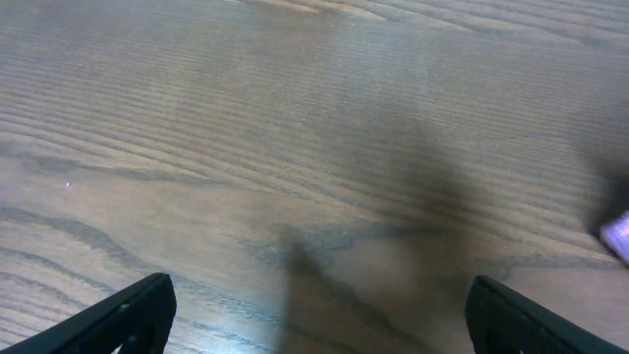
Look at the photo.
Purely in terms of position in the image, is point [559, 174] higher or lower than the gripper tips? higher
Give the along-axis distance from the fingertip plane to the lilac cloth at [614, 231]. 7.7 cm
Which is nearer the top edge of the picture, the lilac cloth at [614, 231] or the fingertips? the lilac cloth at [614, 231]
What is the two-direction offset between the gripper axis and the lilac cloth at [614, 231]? right 16.9 cm, then down 3.4 cm
